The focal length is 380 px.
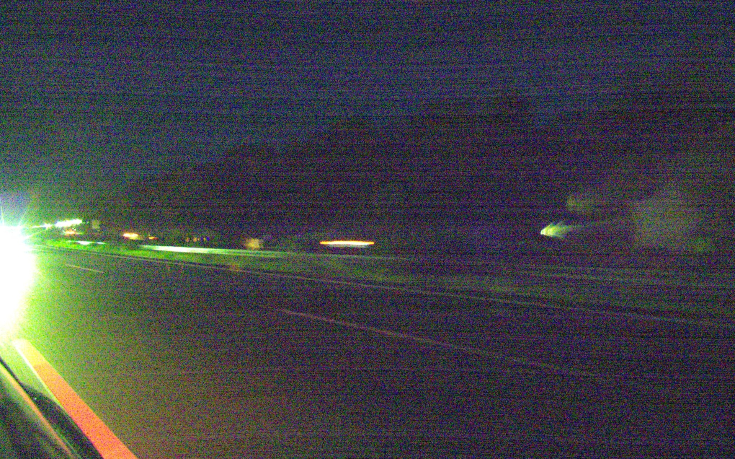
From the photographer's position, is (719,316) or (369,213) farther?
(369,213)

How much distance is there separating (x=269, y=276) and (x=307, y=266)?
2244 millimetres

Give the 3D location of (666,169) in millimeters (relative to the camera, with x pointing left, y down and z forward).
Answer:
(-20756, -3918, 26043)

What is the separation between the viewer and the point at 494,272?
10783mm

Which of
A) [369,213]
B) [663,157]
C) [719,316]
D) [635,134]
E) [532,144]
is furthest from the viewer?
[369,213]

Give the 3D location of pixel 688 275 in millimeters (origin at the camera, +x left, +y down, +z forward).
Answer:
(-6853, 973, 8024)

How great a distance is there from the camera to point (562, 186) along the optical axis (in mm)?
30806

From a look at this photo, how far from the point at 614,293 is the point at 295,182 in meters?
50.2

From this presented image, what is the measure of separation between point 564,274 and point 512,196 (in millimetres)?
25723

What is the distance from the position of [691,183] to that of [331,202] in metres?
35.1

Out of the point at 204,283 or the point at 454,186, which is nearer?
the point at 204,283

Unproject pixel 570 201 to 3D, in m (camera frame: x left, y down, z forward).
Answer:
(-16.26, -2.06, 29.80)

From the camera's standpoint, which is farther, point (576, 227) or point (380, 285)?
point (576, 227)

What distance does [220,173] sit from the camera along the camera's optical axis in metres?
73.1

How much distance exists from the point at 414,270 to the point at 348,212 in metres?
34.8

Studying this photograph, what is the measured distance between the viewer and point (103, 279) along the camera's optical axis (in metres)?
13.4

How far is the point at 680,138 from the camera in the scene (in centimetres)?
2710

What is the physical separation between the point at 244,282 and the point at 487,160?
2946cm

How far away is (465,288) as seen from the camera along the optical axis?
417 inches

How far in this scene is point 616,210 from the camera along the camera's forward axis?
28516mm

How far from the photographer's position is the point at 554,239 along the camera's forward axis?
29.4 metres

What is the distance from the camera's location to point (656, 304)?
7.80 metres

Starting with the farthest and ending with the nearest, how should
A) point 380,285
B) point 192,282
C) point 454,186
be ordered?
point 454,186 → point 192,282 → point 380,285
